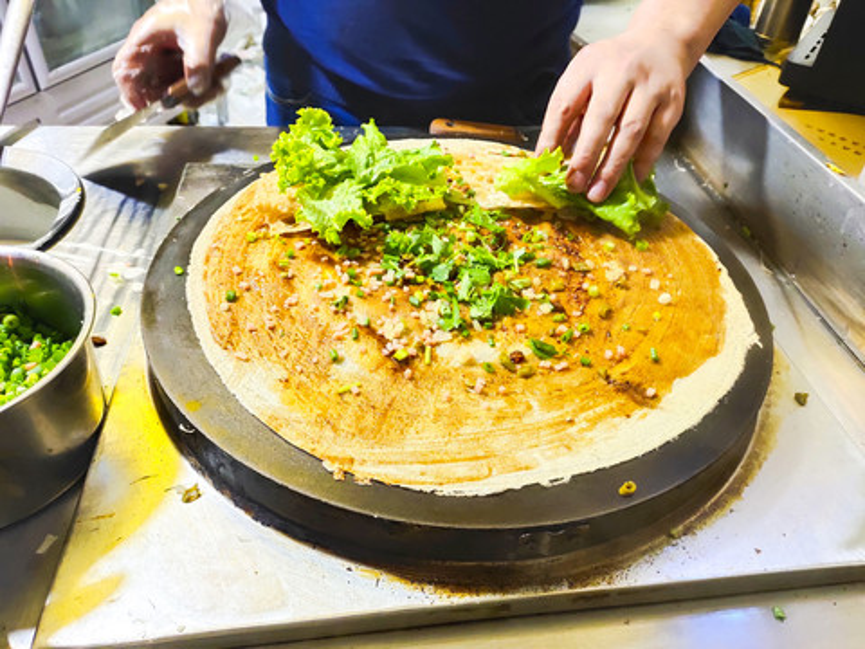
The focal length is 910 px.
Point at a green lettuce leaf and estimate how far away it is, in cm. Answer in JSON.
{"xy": [355, 175], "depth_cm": 77.3}
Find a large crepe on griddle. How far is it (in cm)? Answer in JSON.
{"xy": [485, 374], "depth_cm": 65.9}
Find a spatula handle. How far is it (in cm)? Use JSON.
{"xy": [476, 130], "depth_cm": 90.8}
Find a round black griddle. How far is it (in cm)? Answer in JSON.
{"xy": [408, 511], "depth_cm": 56.6}
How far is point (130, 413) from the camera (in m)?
0.651
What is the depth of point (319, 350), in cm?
66.6
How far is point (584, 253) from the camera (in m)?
0.772
